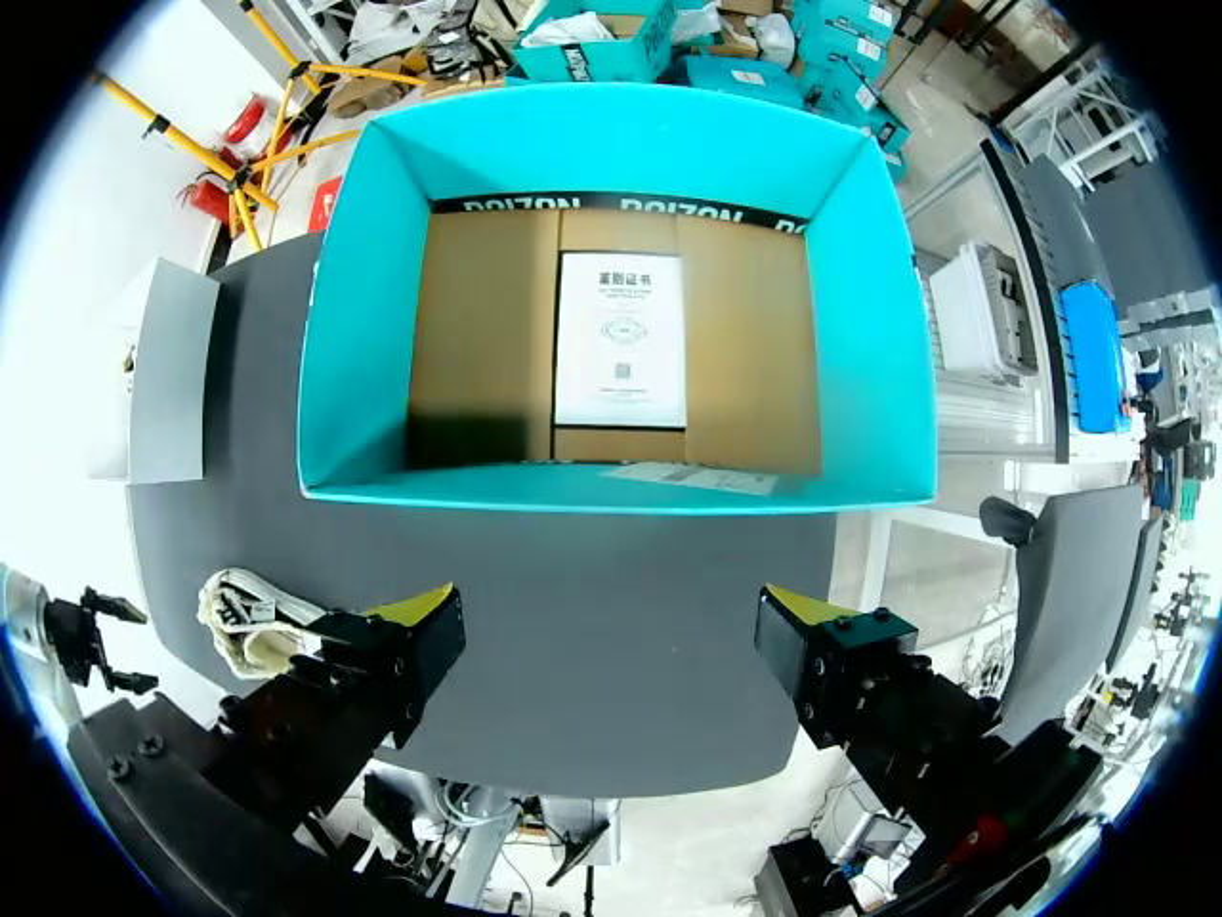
Input: Before I do anything, I need to know how wide the white printed card located at (623, 341) is. I need it in cm. Digits only.
Output: 11.4
Input: Find the depth of the white printed card located at (623, 341). I need it in cm. Digits only.
Output: 34.8
